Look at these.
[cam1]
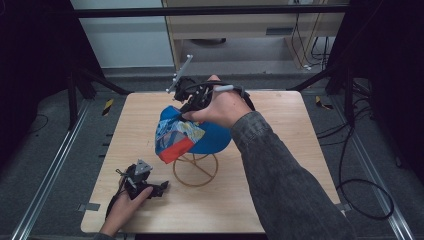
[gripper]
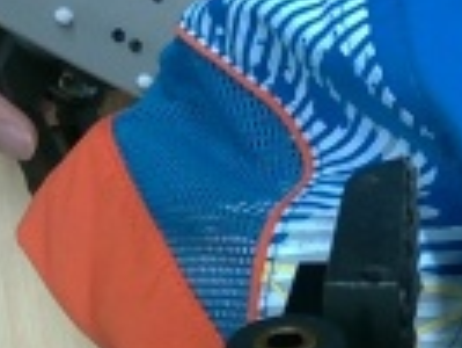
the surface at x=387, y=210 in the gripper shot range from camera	8.5 cm
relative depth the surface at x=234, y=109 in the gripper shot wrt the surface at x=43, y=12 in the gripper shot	-10.0 cm
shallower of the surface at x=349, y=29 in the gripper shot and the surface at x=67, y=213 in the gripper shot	the surface at x=349, y=29 in the gripper shot
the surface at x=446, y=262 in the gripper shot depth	11.5 cm
